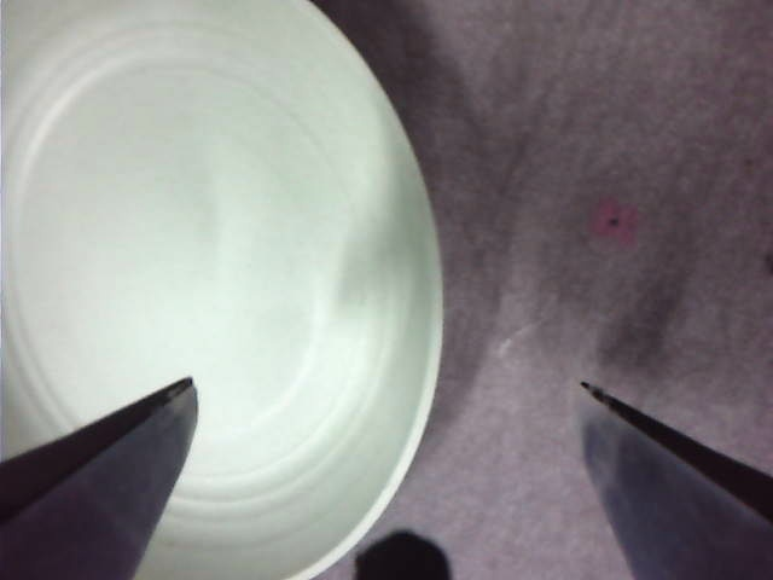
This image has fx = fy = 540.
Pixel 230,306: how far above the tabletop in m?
~0.000 meters
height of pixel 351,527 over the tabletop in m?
~0.022 meters
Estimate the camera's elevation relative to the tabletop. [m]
~0.156 meters
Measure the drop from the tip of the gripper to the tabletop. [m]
~0.034 meters
